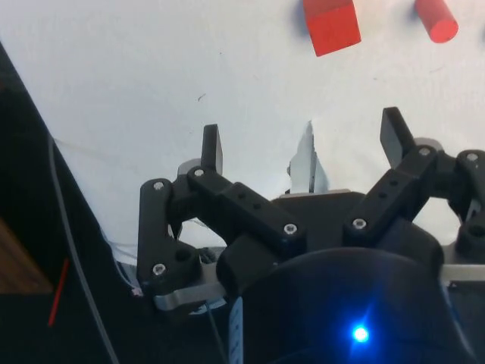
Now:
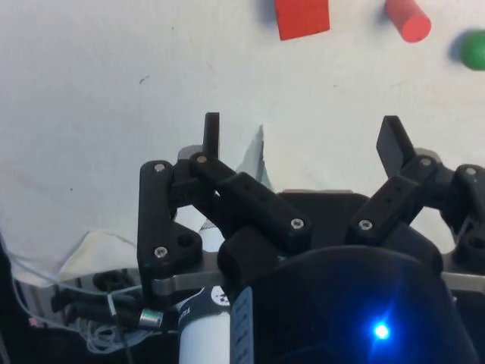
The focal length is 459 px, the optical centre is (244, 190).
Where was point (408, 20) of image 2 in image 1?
[436, 24]
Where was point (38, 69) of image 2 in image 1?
[113, 100]
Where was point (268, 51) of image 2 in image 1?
[308, 59]
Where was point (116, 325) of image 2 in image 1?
hidden
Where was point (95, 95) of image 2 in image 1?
[162, 114]
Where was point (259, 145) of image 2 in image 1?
[310, 138]
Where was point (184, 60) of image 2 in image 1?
[233, 77]
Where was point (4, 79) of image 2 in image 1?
[88, 111]
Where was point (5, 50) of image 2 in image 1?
[85, 89]
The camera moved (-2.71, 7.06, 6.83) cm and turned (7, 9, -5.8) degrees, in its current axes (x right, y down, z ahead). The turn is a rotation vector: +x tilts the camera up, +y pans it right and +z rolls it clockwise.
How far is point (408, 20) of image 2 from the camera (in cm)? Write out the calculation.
Same point in image 1: (436, 24)
Lens distortion: small
With the camera's turn undone = (436, 24) rotated by (-7, -9, 5.8) degrees = (363, 107)
Disparity in y = 107 − 20 = 87 px
Pixels from centre = 107 − 190 = -83 px
Depth = (focal length × move down − pixels from centre × move ahead) / disparity = (459 × 7.06 − (-83) × 6.83) / 87 = (3240.54 − (-566.89)) / 87 = 3807.43 / 87 = 43.8 cm
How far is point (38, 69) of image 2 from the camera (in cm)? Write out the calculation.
Same point in image 1: (113, 100)
Lens distortion: small
With the camera's turn undone = (113, 100) rotated by (-7, -9, 5.8) degrees = (42, 137)
Disparity in y = 137 − 69 = 68 px
Pixels from centre = 137 − 190 = -53 px
Depth = (focal length × move down − pixels from centre × move ahead) / disparity = (459 × 7.06 − (-53) × 6.83) / 68 = (3240.54 − (-361.99)) / 68 = 3602.53 / 68 = 53.0 cm
